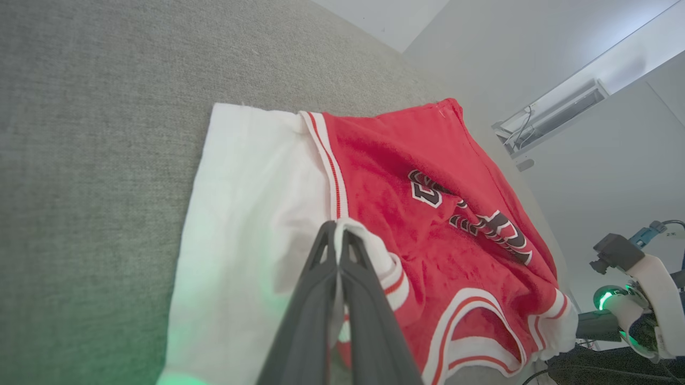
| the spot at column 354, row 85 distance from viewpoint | 23.7 centimetres |
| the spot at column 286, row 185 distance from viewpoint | 12.9 centimetres |
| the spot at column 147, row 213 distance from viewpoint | 9.8 centimetres |
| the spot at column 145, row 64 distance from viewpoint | 12.6 centimetres |
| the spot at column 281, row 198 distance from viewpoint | 12.4 centimetres |
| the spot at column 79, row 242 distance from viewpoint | 8.3 centimetres |
